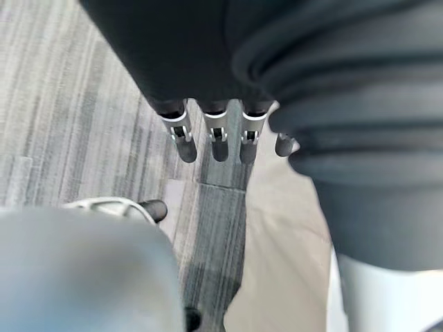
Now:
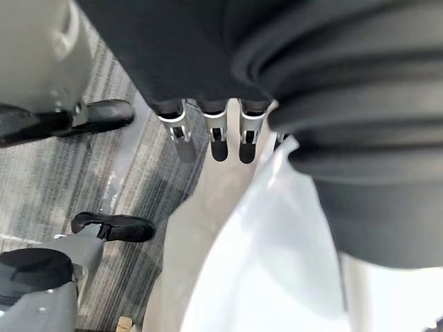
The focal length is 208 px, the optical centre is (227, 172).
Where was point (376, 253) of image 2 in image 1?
on the gripper
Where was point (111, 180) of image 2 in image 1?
hidden
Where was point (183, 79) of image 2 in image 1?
on the gripper
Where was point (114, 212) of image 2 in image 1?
hidden
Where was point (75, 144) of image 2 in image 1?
hidden
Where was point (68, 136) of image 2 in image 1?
hidden
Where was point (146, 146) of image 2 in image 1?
[180, 234]
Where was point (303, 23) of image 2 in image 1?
on the gripper
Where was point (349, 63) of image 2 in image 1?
on the gripper
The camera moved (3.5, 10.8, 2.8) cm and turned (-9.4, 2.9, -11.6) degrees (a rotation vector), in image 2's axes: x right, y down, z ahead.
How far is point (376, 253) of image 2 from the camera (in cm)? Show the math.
Same point in image 1: it moves with the camera, so can't triangulate
Depth by eye ≈ 5.7 cm
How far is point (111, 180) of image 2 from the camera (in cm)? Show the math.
Same point in image 1: hidden, so can't triangulate
Depth by eye ≈ 54.2 cm
